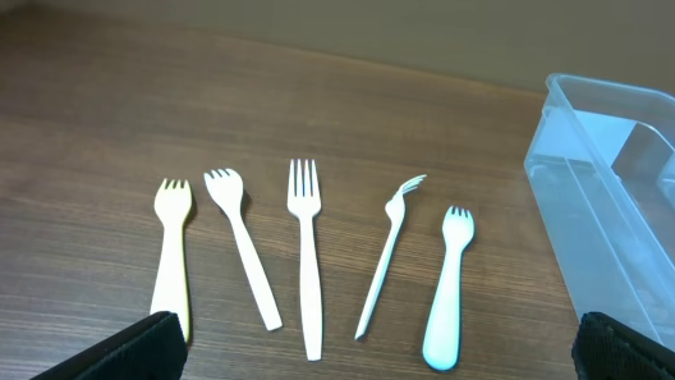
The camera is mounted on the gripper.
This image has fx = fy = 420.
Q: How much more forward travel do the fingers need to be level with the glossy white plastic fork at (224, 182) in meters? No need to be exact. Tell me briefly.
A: Estimated 0.23 m.
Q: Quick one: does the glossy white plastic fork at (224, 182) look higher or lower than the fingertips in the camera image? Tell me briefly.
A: The glossy white plastic fork at (224, 182) is higher in the camera image.
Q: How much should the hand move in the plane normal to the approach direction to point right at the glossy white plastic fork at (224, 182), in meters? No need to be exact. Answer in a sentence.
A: Move the gripper 0.13 m to the left and 0.07 m down.
